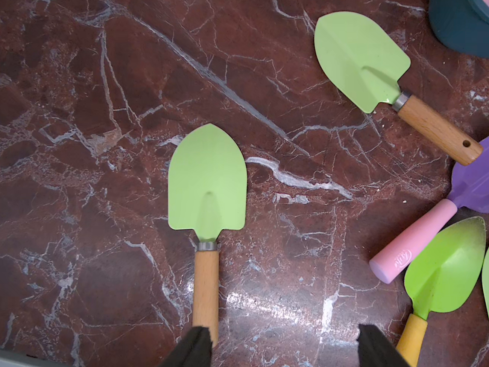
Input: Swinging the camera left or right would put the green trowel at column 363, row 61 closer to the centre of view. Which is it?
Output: right
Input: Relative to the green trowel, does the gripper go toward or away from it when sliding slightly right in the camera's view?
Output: toward
